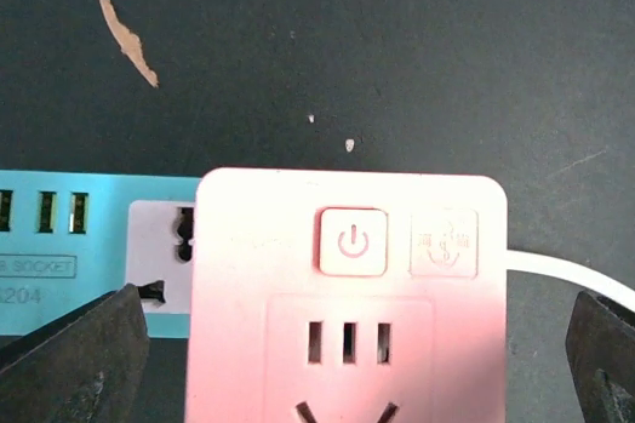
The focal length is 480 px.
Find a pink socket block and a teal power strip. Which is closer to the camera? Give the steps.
Pink socket block: pixel (349, 287), depth ≈ 8.8 cm
Teal power strip: pixel (45, 232), depth ≈ 14.1 cm
Comparison: 8.8 < 14.1
Closer: pink socket block
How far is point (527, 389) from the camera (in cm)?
18.1
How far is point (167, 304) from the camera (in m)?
0.14
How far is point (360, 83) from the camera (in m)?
0.18
